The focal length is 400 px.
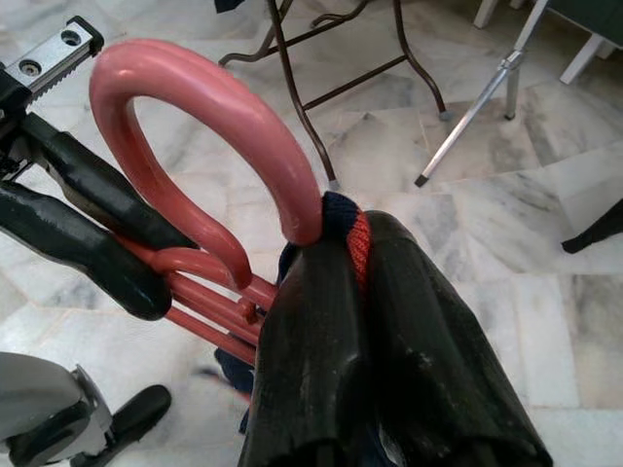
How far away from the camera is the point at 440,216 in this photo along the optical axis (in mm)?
1023

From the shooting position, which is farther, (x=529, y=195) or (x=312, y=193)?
(x=529, y=195)

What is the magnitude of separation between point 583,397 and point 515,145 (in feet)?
2.28

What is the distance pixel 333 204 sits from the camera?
75 mm

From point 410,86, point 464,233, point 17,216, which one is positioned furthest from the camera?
point 410,86

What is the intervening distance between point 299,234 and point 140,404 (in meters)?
0.81

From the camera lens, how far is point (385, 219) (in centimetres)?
8.2

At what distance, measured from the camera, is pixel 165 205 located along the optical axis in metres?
0.09

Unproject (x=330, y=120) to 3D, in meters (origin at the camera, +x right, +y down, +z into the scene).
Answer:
(0.050, -0.324, 1.169)

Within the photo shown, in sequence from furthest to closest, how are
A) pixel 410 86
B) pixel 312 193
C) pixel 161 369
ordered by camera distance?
1. pixel 410 86
2. pixel 161 369
3. pixel 312 193

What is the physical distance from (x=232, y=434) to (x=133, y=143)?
0.81m

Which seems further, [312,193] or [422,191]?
[422,191]

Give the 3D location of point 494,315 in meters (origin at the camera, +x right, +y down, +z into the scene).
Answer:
(0.414, 0.199, 0.900)

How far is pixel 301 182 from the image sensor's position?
0.223 ft

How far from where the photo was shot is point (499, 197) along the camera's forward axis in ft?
3.49

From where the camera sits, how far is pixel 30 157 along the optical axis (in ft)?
0.56

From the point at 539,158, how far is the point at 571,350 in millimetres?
561

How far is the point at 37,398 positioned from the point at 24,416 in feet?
0.06

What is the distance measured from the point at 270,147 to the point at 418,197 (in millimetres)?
1026

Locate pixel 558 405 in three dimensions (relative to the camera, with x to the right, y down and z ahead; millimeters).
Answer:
(509, 367, 817)

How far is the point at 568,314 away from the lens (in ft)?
2.99

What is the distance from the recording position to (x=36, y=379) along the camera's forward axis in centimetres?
38.5
